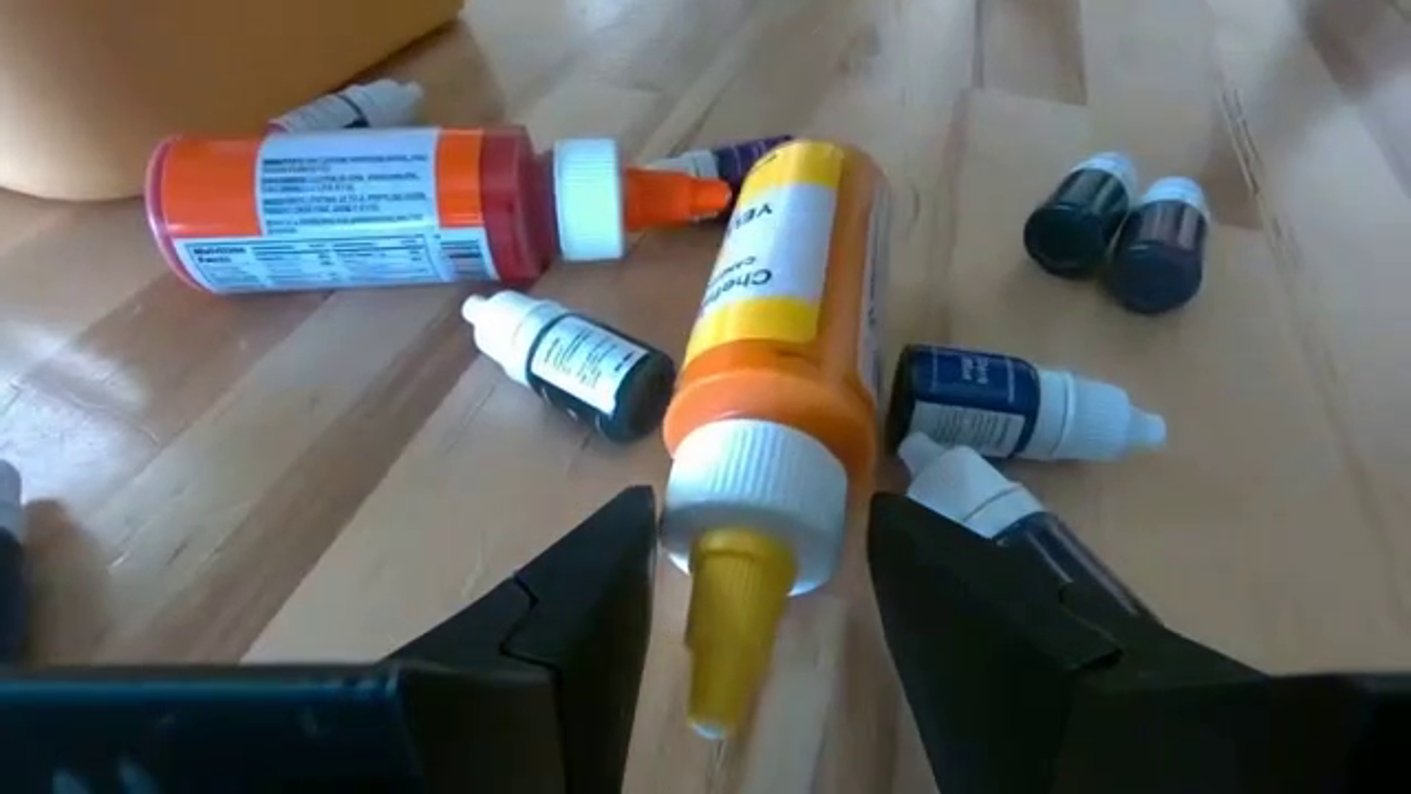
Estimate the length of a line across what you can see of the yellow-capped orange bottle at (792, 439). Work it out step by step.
True span ~ 3.3 cm
Edges: (664, 433), (875, 444)
Span in the image = sqrt((875 - 664)**2 + (444 - 433)**2) = 211 px
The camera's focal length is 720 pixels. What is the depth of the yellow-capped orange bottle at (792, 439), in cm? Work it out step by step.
Distance = focal length * true span / span in the image = 720 * 3.3 / 211 = 11.3 cm
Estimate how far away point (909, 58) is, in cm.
27.7
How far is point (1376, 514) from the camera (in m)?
0.136
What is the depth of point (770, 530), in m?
0.096
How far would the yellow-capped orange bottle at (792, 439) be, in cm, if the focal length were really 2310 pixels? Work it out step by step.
Distance = focal length * true span / span in the image = 2310 * 3.3 / 211 = 36.1 cm
